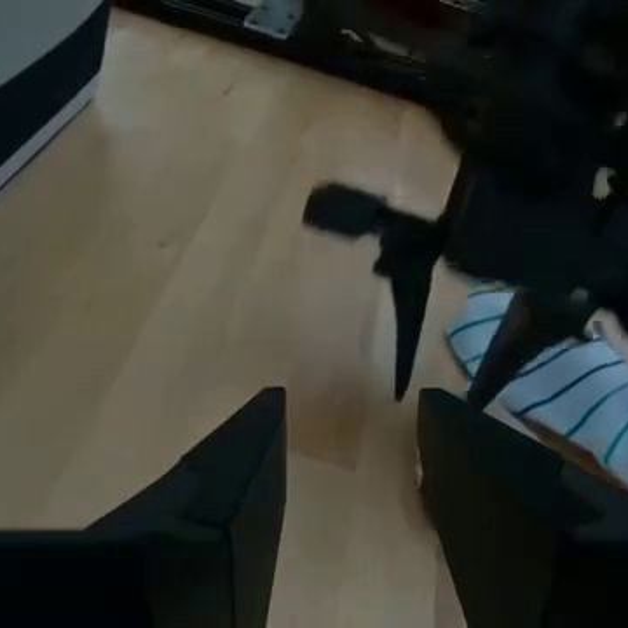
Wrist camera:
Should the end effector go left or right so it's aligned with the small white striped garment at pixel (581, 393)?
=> Right, no doubt.
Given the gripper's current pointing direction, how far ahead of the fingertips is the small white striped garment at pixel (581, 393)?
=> About 0.185 m.
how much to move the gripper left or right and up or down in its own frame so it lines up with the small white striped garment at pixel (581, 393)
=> The gripper should go 0.144 m to the right and 0.091 m down.
